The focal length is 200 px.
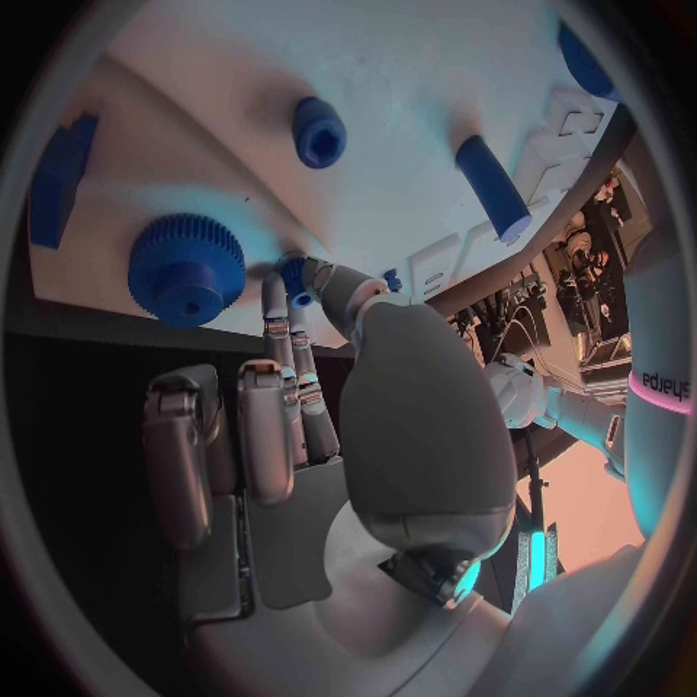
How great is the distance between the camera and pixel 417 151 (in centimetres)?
6.7

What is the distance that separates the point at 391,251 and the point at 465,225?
0.243ft

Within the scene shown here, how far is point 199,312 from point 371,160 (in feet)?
0.328

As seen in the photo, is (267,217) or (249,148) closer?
(249,148)

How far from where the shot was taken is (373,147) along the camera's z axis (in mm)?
63

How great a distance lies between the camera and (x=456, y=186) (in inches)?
3.67

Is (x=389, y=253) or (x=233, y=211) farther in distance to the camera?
(x=389, y=253)

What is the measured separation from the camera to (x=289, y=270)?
109mm

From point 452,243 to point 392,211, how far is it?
0.086 m

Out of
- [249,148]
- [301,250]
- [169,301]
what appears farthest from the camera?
[301,250]

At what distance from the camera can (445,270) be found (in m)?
0.200

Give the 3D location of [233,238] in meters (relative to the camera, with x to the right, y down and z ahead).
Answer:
(-0.053, -0.042, 0.080)

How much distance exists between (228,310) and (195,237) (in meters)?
0.079

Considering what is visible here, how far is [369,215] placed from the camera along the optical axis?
0.101 m

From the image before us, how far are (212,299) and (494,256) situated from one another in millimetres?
315

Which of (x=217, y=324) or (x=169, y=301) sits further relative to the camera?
(x=217, y=324)

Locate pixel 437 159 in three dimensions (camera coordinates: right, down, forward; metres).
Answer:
(0.046, -0.073, 0.071)

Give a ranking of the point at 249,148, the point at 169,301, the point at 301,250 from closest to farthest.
the point at 249,148, the point at 169,301, the point at 301,250

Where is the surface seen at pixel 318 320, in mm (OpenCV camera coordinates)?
(-27, -26, 219)

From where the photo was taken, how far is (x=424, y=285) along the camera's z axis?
220mm

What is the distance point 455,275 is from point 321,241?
203mm

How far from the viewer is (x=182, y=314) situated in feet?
0.256

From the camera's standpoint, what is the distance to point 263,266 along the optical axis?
0.111 m
